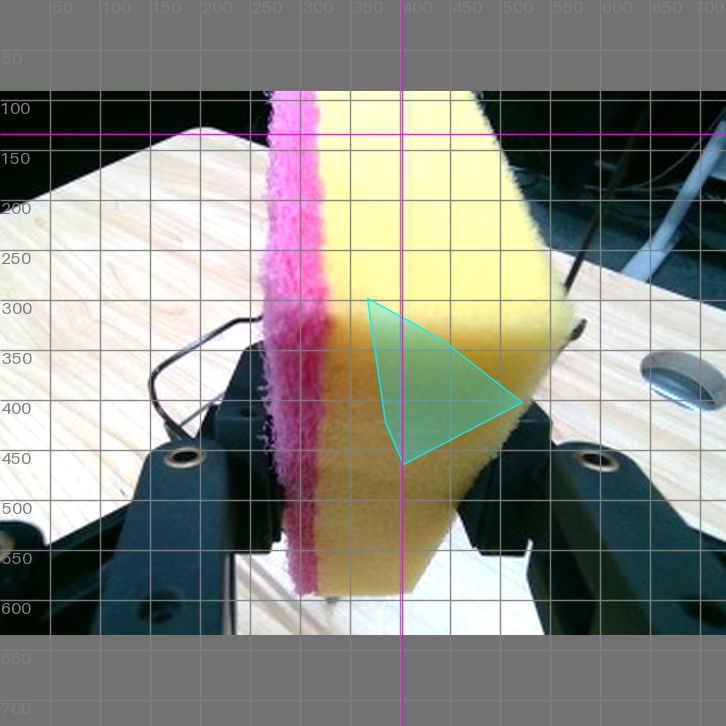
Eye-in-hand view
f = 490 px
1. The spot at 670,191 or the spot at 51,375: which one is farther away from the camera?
spot at 670,191
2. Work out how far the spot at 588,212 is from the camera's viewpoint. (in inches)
66.8
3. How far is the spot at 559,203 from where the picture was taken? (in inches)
68.4
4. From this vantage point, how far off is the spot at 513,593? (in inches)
9.1
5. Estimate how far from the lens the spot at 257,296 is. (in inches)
14.4
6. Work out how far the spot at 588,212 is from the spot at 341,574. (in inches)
72.7
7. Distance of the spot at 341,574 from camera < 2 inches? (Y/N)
N
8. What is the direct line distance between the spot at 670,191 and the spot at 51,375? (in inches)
77.9
